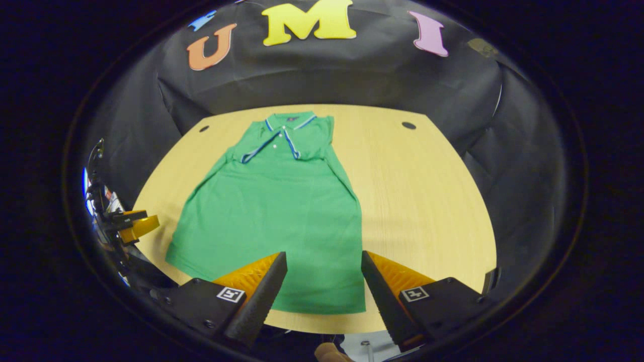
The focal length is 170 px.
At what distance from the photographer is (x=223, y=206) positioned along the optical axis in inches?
10.99

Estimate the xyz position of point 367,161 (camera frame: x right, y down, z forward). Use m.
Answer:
(0.102, -0.064, 0.359)

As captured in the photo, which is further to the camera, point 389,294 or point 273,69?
point 273,69

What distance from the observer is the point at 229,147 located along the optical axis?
0.422 m

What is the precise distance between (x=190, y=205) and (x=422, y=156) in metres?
0.594

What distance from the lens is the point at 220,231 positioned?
245 millimetres

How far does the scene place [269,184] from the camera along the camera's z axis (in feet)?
1.041

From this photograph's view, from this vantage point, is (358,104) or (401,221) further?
(358,104)

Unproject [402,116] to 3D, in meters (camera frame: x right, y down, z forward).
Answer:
(0.320, -0.315, 0.537)

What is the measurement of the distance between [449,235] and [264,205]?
1.177ft

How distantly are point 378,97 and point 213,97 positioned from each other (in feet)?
2.521

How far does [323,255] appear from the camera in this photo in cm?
22.6

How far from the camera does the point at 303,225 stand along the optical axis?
25.9 centimetres

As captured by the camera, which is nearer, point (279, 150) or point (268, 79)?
point (279, 150)

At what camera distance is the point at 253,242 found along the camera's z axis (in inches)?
9.34

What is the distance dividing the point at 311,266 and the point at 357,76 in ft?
2.218

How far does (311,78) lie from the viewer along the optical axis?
50.1 centimetres

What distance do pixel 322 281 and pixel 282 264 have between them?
0.108m

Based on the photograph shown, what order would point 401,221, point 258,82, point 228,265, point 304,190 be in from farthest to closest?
1. point 258,82
2. point 304,190
3. point 401,221
4. point 228,265

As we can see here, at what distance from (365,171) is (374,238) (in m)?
0.162

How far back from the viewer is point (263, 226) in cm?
25.7

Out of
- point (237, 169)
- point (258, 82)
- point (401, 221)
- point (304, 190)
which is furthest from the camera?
point (258, 82)

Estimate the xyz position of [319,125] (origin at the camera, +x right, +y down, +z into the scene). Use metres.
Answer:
(-0.011, -0.206, 0.463)
